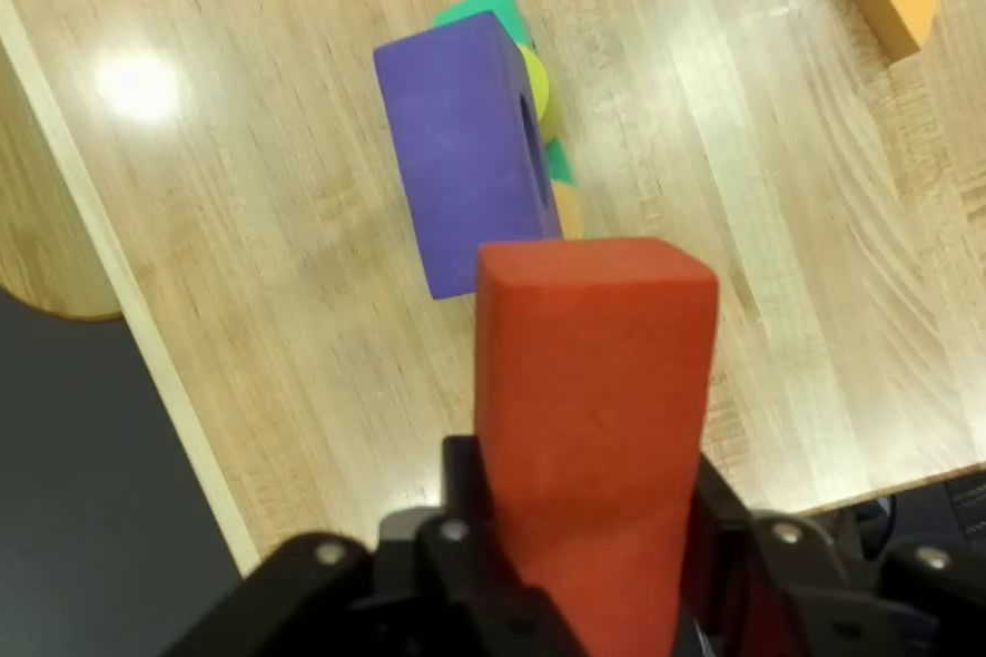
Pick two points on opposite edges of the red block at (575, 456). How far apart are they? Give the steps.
Actual span ≈ 3.7 cm
Opposite edges: (481, 456), (698, 458)
Span in the image = √((698 − 481)² + (458 − 456)²) = 217 px
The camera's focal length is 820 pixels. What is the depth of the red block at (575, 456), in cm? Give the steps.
Depth = focal length × actual span ÷ span in the image = 820 × 3.7 ÷ 217 = 14.0 cm
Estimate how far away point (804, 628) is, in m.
0.10
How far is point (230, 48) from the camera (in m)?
0.48
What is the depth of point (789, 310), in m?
0.44
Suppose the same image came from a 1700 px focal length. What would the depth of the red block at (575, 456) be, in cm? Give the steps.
Depth = focal length × actual span ÷ span in the image = 1700 × 3.7 ÷ 217 = 29.0 cm
